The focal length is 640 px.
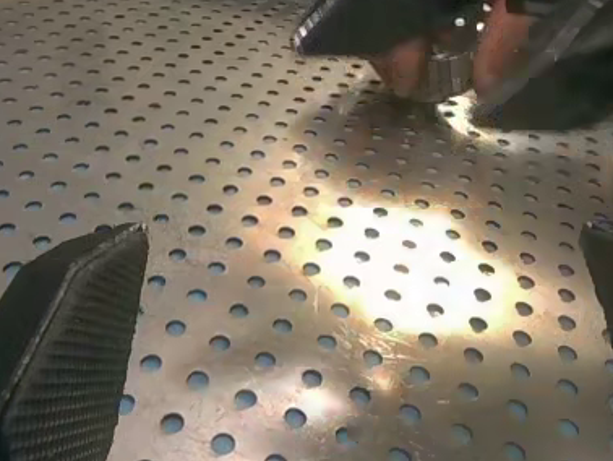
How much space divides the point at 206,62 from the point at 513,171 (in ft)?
0.57

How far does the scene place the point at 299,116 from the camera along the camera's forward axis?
306mm

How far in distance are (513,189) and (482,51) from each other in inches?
2.91

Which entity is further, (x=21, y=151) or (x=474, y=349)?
(x=21, y=151)

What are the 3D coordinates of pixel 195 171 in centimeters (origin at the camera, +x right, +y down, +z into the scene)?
(-4.5, -2.5, 25.9)

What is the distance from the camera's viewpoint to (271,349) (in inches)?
7.46

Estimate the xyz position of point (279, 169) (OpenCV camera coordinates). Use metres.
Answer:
(-0.011, -0.026, 0.268)

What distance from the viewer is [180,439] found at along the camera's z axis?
0.16m

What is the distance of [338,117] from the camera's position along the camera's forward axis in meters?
0.31

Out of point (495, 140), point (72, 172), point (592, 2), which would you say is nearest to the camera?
point (592, 2)

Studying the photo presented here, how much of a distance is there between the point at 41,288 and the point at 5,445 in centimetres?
2.1

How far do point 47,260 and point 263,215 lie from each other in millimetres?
159

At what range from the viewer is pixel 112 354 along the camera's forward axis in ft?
0.29

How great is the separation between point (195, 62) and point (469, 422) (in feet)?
0.80

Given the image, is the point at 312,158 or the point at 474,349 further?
the point at 312,158

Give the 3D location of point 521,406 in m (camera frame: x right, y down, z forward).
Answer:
(0.060, 0.049, 0.182)

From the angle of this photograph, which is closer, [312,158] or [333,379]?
[333,379]

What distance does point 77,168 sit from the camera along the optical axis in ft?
0.83

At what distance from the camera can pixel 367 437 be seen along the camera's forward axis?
0.549ft

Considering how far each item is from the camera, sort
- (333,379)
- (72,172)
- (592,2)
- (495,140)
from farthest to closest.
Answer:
(495,140) > (72,172) > (333,379) > (592,2)

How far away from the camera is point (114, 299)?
0.09 metres

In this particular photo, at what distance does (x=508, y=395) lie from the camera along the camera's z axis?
184 mm
